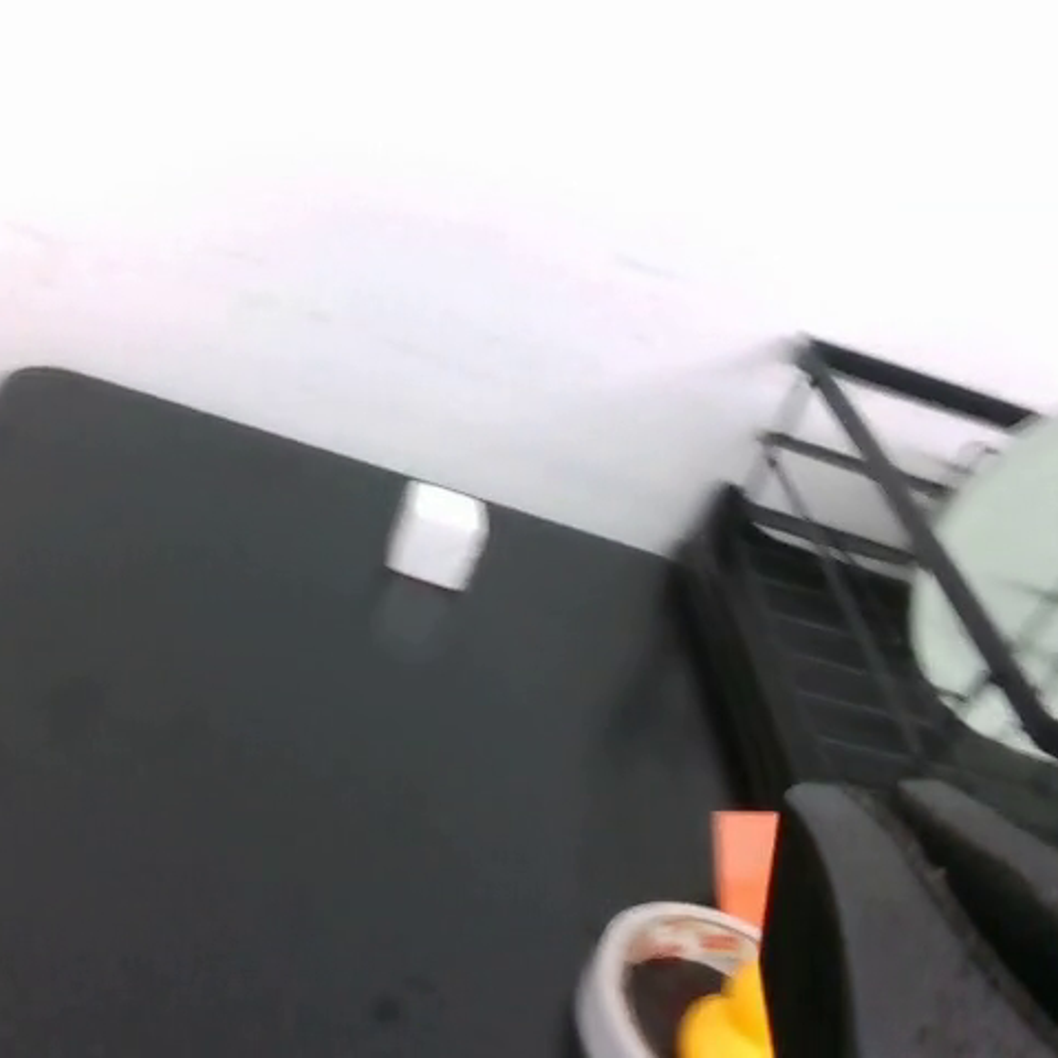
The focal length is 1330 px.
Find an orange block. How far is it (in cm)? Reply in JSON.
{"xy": [743, 836], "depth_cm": 49.2}
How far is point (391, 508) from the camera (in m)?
0.68
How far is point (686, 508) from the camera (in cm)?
74.7
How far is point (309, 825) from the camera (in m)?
0.47
